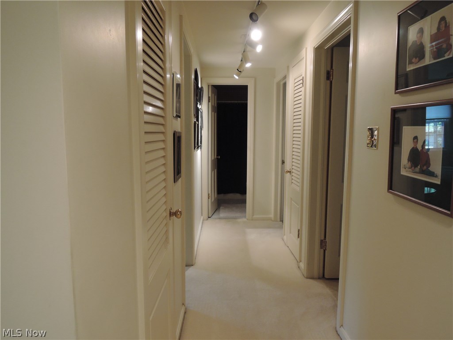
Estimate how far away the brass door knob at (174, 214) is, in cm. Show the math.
Edges: (168, 213), (182, 213)
Real size ≈ 7.1 cm
Apparent size = 182 - 168 = 14 px
Focal length ≈ 310 px
Depth = focal length * real size / apparent size = 310 * 7.1 / 14 = 157.2 cm
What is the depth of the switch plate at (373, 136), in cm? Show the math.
Edges: (373, 126), (371, 149)
Real size ≈ 11.9 cm
Apparent size = sqrt((373 - 371)^2 + (149 - 126)^2) = 23 px
Depth = focal length * real size / apparent size = 310 * 11.9 / 23 = 160.4 cm
